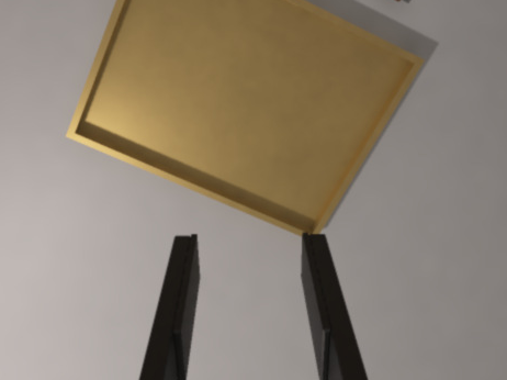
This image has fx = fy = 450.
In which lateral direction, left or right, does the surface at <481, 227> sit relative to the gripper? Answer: right
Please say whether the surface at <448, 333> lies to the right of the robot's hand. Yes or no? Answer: yes
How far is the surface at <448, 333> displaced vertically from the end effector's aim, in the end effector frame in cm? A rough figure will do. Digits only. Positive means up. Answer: -25
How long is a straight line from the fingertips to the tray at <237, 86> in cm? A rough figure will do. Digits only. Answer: 23
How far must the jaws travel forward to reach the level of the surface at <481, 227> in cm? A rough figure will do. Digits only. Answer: 23
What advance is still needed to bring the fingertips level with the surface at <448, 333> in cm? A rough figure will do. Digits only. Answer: 22
